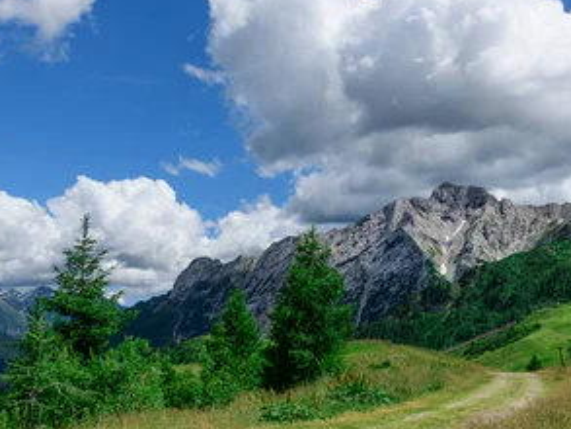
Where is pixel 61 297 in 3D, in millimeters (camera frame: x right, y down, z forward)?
(-10814, 4118, 29986)

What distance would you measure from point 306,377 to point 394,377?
189 inches

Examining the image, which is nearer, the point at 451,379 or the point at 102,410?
the point at 102,410

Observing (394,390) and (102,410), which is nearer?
(102,410)

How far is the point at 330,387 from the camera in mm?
28510

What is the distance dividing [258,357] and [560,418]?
95.9 feet

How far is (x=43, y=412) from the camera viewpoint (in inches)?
791

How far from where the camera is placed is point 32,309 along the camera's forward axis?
2675cm

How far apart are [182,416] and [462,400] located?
1348cm

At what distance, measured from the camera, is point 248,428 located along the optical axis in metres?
19.1

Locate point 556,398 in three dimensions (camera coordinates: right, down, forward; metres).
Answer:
(10.77, 7.37, 23.27)

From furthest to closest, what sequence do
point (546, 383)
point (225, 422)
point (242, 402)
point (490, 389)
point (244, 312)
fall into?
point (244, 312)
point (546, 383)
point (490, 389)
point (242, 402)
point (225, 422)

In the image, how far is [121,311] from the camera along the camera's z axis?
107ft

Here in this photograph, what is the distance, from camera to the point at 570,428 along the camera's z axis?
13.0 metres

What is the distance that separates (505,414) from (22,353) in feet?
57.9

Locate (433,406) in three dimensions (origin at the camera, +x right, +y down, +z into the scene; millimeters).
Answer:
(6228, 8101, 24818)

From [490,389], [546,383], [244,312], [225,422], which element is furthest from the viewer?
[244,312]

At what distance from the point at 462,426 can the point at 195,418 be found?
8.70 m

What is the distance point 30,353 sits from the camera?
22.9 meters

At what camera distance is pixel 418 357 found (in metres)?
48.6

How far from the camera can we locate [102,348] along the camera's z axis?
31.1 m

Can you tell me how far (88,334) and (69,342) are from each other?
4.35 feet

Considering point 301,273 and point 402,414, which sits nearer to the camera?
point 402,414
